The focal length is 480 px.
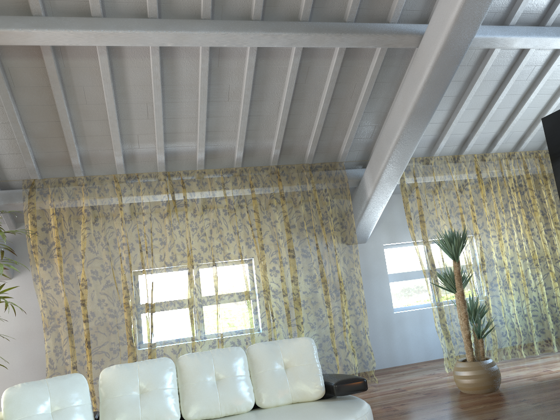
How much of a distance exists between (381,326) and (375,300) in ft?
1.14

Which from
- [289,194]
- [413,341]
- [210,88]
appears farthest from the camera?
[289,194]

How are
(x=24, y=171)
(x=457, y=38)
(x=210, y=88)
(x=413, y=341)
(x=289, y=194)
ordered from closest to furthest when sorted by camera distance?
(x=457, y=38), (x=210, y=88), (x=24, y=171), (x=413, y=341), (x=289, y=194)

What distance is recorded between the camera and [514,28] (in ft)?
15.5

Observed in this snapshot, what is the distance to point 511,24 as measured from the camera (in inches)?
187

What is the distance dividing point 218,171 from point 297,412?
8779 mm

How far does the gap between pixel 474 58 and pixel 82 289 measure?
13794 millimetres

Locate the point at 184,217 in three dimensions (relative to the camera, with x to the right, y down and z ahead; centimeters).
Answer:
(-213, 16, 1081)

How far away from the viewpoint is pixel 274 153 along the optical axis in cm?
552

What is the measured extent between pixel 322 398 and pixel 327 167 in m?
8.60

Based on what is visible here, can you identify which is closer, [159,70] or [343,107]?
[159,70]

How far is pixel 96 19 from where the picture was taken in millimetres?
3779

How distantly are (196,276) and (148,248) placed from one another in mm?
1244

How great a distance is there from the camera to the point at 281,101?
500 cm

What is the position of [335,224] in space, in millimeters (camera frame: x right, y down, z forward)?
(1281, 335, 11195)

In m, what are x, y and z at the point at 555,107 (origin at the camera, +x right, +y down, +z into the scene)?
(3.38, -1.26, 5.94)

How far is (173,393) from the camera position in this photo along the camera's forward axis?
3.09 meters

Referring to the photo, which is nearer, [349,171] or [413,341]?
[349,171]

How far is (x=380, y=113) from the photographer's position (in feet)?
17.9

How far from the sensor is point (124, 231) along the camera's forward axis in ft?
36.2

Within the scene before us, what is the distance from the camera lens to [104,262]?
10.9m

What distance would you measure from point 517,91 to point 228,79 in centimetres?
342

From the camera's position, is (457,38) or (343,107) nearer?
(457,38)
